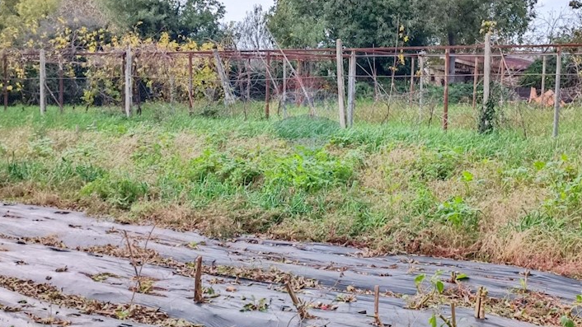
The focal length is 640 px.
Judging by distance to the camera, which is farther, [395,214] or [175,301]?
[395,214]

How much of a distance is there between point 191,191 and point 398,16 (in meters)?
14.5

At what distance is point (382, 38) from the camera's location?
20971 mm

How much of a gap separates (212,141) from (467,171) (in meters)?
4.37

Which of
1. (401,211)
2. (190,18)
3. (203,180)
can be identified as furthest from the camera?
(190,18)

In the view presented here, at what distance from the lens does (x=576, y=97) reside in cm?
1273

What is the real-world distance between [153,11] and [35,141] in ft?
45.7

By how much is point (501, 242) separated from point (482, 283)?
37.5 inches

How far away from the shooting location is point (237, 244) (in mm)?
6433

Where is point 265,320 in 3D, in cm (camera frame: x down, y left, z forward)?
(105, 17, 438)

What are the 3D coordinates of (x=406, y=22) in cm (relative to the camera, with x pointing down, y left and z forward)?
(-461, -379, 2070)

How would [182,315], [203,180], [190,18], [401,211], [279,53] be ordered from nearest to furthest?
[182,315], [401,211], [203,180], [279,53], [190,18]

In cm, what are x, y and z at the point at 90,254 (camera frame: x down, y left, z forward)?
(82, 182, 594)

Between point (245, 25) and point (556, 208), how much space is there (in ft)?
54.9

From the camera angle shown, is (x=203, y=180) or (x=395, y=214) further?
(x=203, y=180)

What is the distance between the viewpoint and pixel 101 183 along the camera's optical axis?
8.08 m

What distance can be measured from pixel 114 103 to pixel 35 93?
4.36 meters

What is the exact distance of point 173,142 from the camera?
33.3 feet

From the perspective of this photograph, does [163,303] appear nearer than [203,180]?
Yes

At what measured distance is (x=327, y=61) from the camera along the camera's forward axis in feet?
62.1

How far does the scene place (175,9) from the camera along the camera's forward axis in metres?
24.5

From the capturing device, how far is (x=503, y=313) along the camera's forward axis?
14.9ft

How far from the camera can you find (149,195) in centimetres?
793
